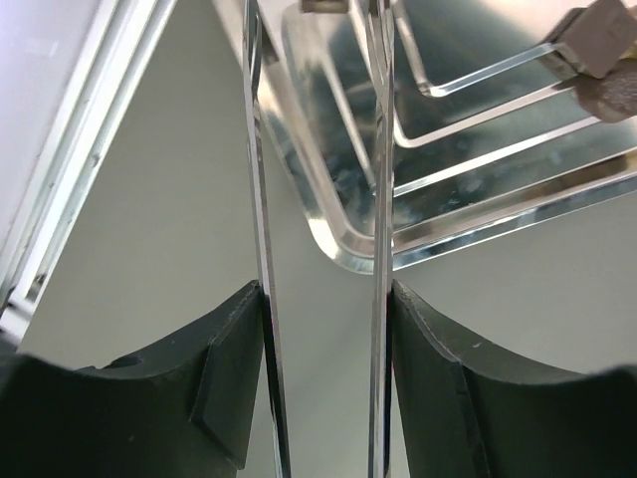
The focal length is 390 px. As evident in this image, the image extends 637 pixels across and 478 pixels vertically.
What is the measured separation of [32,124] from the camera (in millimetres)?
243

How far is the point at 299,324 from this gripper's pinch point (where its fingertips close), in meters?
0.124

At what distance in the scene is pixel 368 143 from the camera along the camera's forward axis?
0.223 m

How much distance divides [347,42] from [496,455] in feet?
0.669

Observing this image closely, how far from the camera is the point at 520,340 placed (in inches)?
9.91

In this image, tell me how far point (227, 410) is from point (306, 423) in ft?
0.730

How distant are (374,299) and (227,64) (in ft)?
0.542

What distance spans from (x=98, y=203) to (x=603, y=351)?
343 millimetres

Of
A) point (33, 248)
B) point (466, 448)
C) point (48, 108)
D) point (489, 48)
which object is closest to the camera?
point (466, 448)

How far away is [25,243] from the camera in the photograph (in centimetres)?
27.4

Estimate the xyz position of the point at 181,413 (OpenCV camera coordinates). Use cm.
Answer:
(-2.4, 3.0, 6.6)

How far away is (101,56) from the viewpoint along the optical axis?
0.227 meters

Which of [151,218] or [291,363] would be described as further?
[291,363]

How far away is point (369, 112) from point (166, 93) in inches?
4.70

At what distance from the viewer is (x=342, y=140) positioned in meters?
0.224

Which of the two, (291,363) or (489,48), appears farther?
(291,363)

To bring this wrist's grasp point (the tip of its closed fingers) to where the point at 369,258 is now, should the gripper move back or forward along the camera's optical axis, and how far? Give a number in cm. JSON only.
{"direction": "forward", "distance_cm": 8.8}

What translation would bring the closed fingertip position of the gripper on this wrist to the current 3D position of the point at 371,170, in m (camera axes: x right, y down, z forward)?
(0.027, -0.059, 0.078)

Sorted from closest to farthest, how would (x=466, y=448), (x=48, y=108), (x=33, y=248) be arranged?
(x=466, y=448)
(x=48, y=108)
(x=33, y=248)

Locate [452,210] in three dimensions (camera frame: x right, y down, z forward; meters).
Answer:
(0.076, -0.017, 0.229)

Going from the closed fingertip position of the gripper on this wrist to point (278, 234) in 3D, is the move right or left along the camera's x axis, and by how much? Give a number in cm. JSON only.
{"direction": "left", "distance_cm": 3.0}

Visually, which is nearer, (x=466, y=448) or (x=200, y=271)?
(x=466, y=448)

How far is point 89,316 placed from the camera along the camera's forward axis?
28.4cm

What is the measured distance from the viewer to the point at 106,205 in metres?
0.253

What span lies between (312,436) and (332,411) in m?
0.030

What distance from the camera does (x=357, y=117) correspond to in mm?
219

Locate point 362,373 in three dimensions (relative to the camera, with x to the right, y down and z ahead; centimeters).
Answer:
(2.8, 9.5, 27.4)
